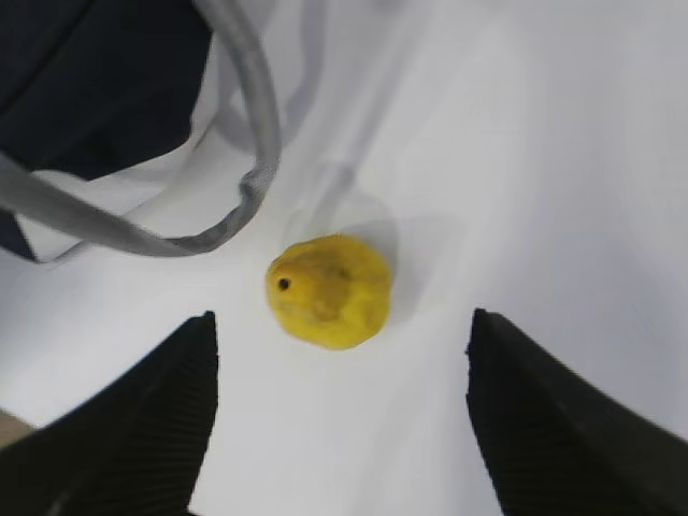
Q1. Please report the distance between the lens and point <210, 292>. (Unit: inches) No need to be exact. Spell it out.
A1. fourteen inches

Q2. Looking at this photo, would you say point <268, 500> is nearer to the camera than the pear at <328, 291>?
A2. no

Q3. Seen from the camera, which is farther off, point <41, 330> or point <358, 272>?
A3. point <41, 330>

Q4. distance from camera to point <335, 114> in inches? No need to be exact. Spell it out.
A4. fourteen inches

